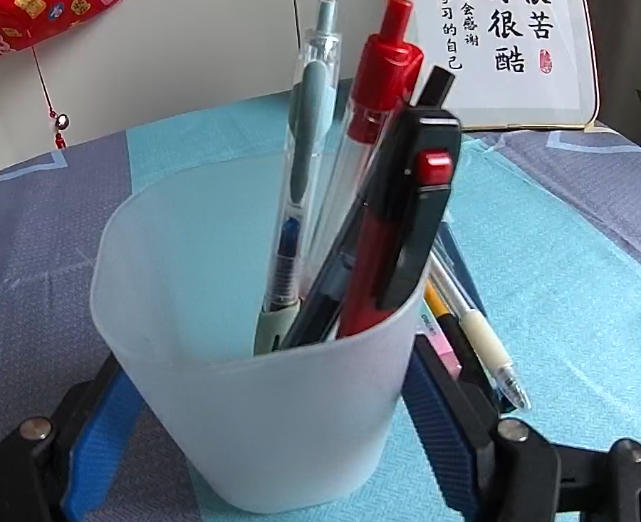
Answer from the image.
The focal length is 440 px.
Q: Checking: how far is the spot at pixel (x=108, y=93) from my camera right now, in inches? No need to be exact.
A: The spot at pixel (x=108, y=93) sits about 20 in away.
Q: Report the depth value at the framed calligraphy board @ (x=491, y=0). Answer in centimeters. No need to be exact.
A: Estimated at 29 cm.
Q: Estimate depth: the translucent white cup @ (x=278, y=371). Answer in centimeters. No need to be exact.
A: The translucent white cup @ (x=278, y=371) sits about 7 cm away.
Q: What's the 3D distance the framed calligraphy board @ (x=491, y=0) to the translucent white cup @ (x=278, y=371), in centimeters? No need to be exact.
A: Around 35 cm.
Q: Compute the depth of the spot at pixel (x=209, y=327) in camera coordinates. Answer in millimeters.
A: The camera is 141 mm from the spot at pixel (x=209, y=327).
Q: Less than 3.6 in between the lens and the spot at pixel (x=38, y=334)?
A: Nope
